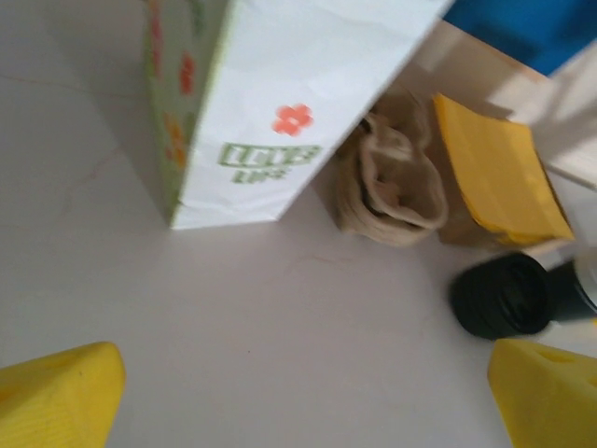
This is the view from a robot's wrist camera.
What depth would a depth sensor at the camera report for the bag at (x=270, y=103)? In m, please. Roughly 0.216 meters
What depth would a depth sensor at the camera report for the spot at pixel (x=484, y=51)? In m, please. Roughly 0.526 meters
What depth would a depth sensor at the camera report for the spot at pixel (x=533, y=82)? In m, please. Roughly 0.567 meters
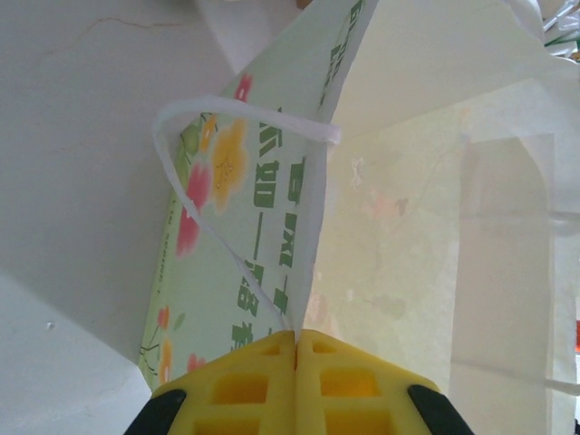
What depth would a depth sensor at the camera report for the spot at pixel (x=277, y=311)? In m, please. Roughly 0.106 meters
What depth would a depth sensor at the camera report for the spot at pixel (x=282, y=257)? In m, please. Roughly 0.108 meters
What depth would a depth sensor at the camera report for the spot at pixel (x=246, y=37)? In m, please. Roughly 0.363 meters
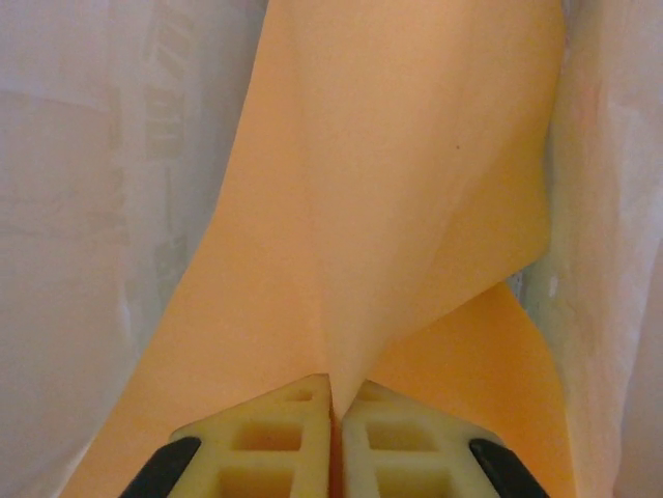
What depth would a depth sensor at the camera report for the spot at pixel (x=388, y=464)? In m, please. Roughly 0.059 meters
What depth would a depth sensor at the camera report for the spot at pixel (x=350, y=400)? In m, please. Roughly 0.076 meters
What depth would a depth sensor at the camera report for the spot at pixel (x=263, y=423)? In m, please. Roughly 0.072 meters
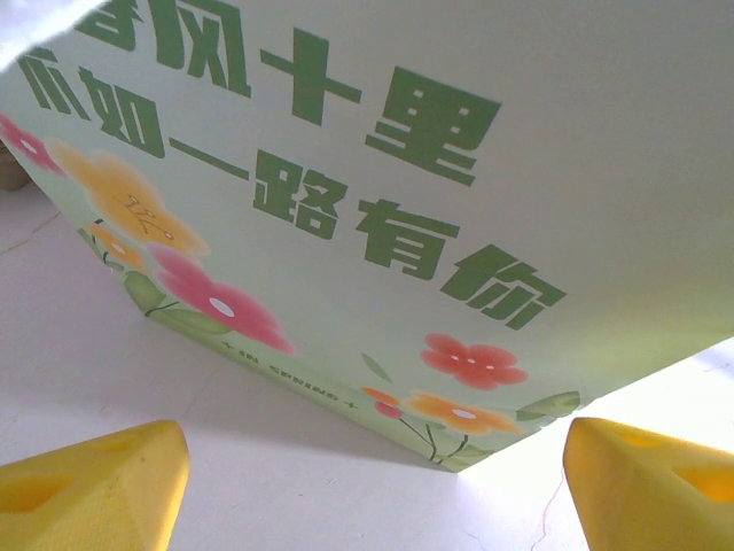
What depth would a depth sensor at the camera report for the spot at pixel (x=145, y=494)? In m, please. Roughly 0.079 meters
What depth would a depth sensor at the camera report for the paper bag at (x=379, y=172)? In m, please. Roughly 0.082 meters
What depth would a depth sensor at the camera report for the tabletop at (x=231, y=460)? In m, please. Roughly 0.239 meters
